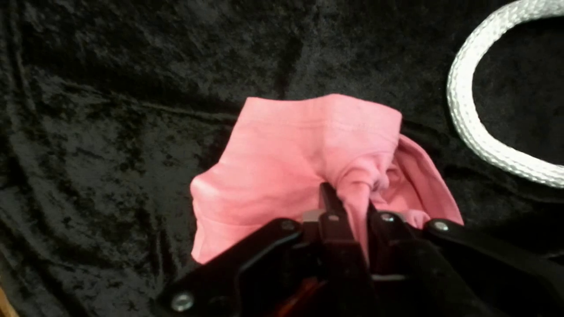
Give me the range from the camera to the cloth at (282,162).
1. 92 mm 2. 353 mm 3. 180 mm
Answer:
3
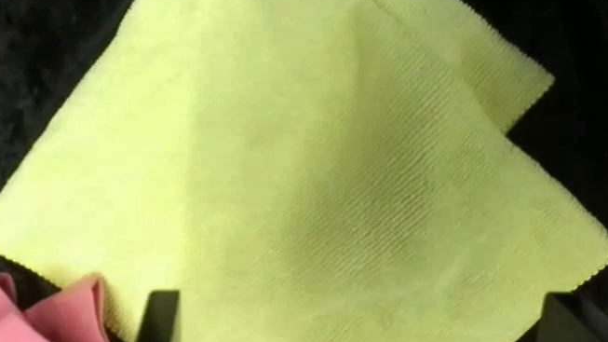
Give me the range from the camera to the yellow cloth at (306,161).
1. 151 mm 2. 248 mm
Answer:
2
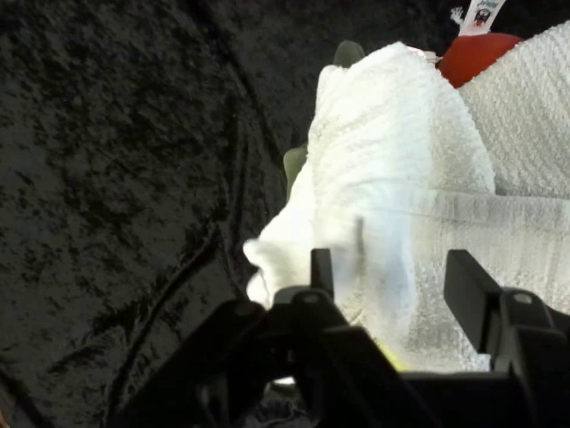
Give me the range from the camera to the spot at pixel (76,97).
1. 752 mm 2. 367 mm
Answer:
2
